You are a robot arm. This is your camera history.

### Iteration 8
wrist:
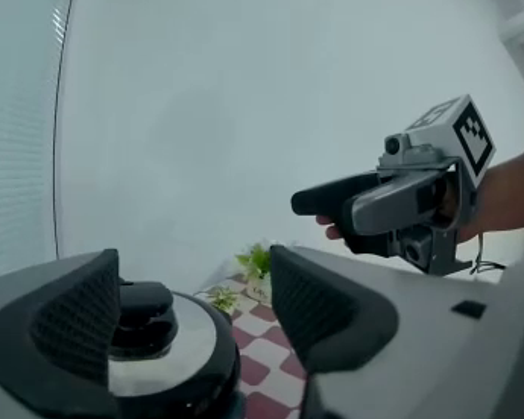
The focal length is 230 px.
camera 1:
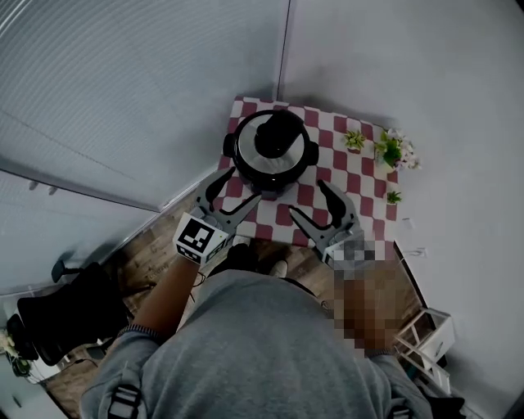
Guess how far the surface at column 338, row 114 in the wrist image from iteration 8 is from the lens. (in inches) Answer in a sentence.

The depth of the surface at column 338, row 114 in the wrist image from iteration 8 is 35.4 inches.


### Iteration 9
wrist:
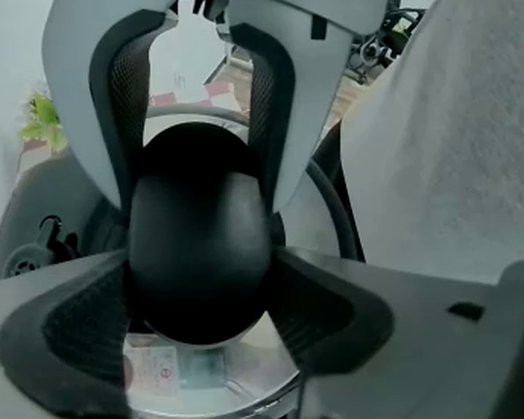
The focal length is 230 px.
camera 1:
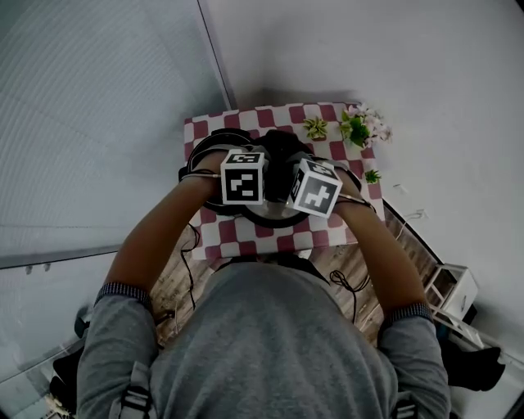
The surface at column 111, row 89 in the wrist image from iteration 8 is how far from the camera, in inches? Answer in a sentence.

From where the picture was taken, the surface at column 111, row 89 in the wrist image from iteration 8 is about 26.7 inches away.

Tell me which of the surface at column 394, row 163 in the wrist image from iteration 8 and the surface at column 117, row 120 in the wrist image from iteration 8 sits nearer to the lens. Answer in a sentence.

Weighing the surface at column 394, row 163 in the wrist image from iteration 8 against the surface at column 117, row 120 in the wrist image from iteration 8 for camera distance, the nearer is the surface at column 394, row 163 in the wrist image from iteration 8.

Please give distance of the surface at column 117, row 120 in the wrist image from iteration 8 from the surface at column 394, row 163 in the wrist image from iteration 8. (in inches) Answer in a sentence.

Measured point to point, the surface at column 117, row 120 in the wrist image from iteration 8 and the surface at column 394, row 163 in the wrist image from iteration 8 are 34.8 inches apart.

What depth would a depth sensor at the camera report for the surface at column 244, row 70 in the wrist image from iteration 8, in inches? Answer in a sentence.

The range from the camera to the surface at column 244, row 70 in the wrist image from iteration 8 is 30.8 inches.

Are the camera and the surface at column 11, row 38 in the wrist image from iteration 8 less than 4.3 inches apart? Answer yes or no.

no

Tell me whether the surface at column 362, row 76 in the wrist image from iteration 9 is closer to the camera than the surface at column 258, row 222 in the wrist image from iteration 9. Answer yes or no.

no

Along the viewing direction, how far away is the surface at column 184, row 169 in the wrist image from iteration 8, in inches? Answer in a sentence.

The camera is separated from the surface at column 184, row 169 in the wrist image from iteration 8 by 31.9 inches.

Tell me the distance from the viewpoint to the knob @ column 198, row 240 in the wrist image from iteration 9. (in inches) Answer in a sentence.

The knob @ column 198, row 240 in the wrist image from iteration 9 is at a depth of 3.5 inches.

